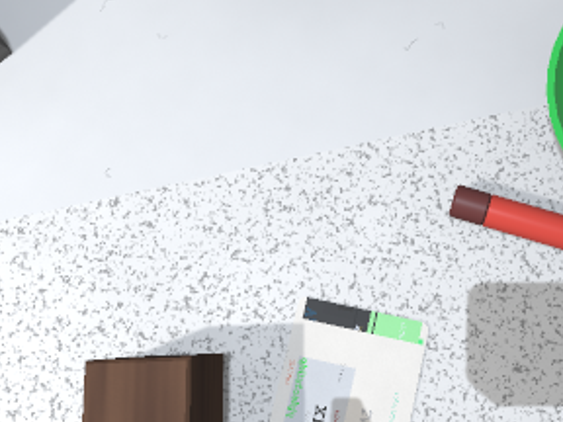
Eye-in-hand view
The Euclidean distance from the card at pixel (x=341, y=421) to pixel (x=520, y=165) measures 12.7 centimetres.
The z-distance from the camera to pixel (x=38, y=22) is 29.8 centimetres.
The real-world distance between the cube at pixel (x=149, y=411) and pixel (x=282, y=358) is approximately 5.5 centimetres.
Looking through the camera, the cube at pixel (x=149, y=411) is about 21.1 centimetres away.
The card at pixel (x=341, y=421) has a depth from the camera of 23.0 centimetres.
